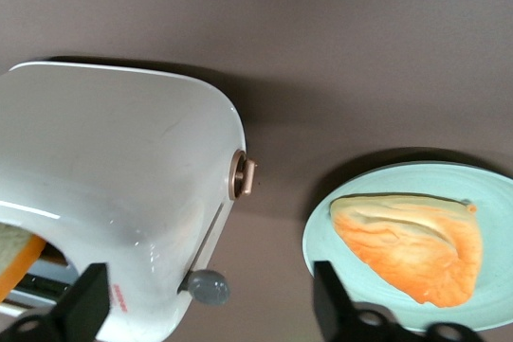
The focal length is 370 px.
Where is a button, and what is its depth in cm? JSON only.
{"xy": [210, 287], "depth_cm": 19.5}
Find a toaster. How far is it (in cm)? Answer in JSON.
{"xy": [91, 164], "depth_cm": 19.1}
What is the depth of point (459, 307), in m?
0.335
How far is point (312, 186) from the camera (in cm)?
32.4
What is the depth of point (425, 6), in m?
0.227
